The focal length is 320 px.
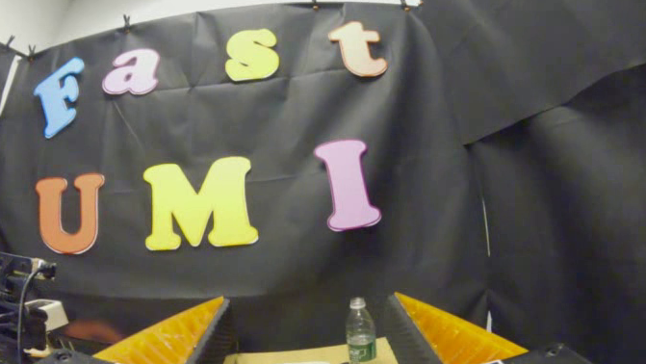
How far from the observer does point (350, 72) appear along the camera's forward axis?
3.458 feet

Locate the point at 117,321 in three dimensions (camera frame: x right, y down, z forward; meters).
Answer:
(-0.633, 0.503, 0.723)

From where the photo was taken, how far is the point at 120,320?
2.385 feet

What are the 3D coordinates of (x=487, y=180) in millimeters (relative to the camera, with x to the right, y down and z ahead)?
(543, -4, 920)

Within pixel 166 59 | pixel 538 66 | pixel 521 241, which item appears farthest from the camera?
pixel 166 59

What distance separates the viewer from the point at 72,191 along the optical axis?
2.581 feet

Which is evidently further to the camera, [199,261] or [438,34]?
[438,34]

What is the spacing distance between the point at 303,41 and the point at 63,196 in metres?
1.092

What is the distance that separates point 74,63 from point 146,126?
0.511 metres

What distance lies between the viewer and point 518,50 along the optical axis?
68.1 cm

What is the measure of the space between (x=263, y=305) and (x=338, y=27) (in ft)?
3.879

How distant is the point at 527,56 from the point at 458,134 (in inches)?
16.96

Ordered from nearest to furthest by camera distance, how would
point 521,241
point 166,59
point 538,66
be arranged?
point 538,66, point 521,241, point 166,59

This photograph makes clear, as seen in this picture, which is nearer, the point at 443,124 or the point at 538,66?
the point at 538,66

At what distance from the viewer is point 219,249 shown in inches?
33.98

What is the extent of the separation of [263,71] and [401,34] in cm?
59.6

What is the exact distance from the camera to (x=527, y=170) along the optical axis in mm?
743

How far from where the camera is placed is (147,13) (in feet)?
3.461

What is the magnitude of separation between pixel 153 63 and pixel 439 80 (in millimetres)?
1100

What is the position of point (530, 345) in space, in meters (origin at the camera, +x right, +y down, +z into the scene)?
(0.634, 0.550, 0.644)

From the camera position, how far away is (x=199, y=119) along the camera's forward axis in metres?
0.963

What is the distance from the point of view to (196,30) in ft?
3.440
